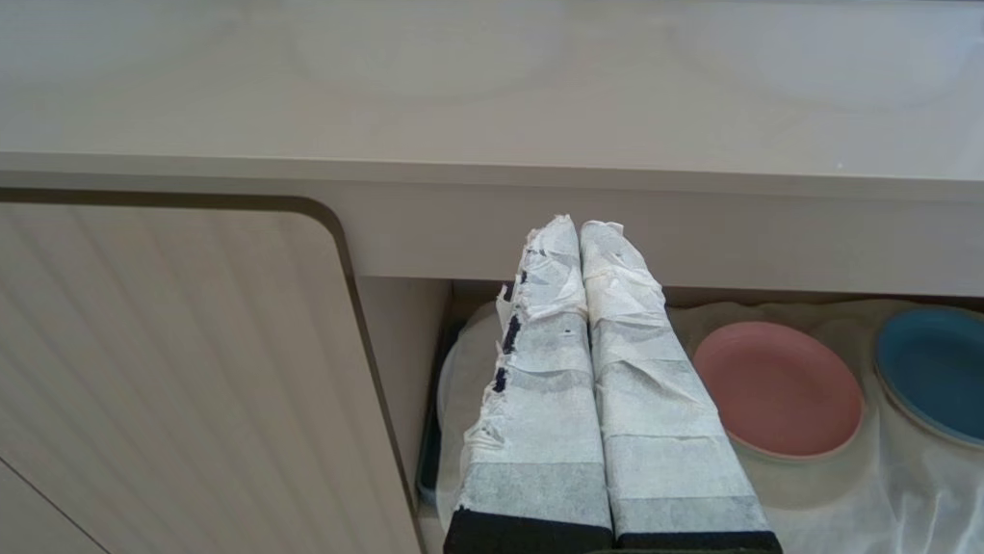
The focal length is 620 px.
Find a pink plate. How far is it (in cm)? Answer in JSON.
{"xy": [779, 389], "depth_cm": 75.9}
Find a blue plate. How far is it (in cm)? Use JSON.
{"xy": [963, 377], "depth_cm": 75.9}
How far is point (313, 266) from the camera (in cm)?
41.2
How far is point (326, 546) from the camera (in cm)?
74.0
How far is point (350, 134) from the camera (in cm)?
37.7
